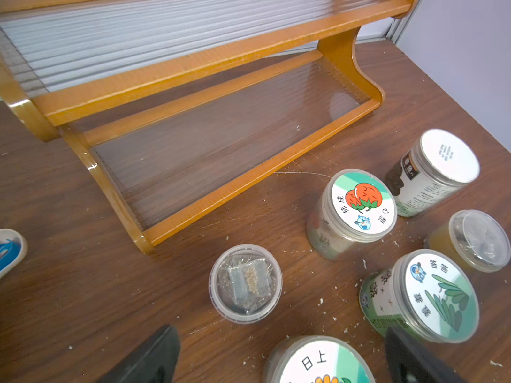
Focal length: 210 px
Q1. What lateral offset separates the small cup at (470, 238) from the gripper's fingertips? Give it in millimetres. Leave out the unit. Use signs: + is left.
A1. -249

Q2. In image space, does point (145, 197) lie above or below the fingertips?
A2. above

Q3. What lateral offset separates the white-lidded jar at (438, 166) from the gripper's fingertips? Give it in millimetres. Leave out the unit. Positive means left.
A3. -204

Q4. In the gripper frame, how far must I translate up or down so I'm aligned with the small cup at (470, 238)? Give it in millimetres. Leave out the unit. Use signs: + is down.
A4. 74

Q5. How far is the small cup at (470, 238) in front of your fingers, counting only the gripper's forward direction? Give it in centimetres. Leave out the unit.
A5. 16.6

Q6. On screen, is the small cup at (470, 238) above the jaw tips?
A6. yes

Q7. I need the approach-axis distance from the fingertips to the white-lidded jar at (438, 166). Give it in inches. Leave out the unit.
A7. 7.9

